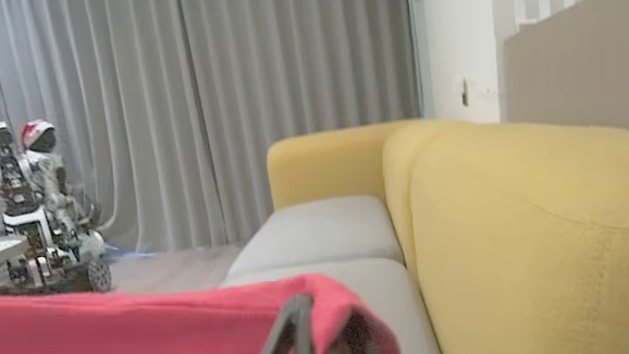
**From the camera, how far is the point at (431, 305)? Use centimetres. No need to be exact.**
I'd estimate 108 centimetres.

**please estimate depth for the point at (360, 142)
Use centimetres. No need to be exact.**
234 centimetres or so.

**Which is closer to the camera if you compare the point at (84, 268) and the point at (283, 80)?**
The point at (84, 268) is nearer.

